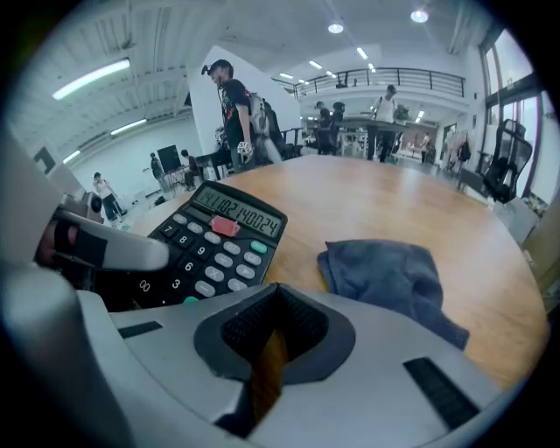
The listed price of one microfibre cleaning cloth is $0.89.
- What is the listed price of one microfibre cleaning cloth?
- $0.89
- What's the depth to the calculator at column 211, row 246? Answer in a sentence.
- It's roughly 11.0 centimeters from the lens.
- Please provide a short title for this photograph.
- Gripper Above a Table in a Busy Workspace
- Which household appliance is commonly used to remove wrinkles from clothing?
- An iron
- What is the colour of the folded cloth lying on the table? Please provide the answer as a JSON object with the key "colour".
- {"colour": "dark blue-grey"}
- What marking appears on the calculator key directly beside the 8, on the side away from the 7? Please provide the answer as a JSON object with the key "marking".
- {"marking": "9"}
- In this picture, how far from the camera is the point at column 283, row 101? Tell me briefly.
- 343.1 centimeters, roughly.
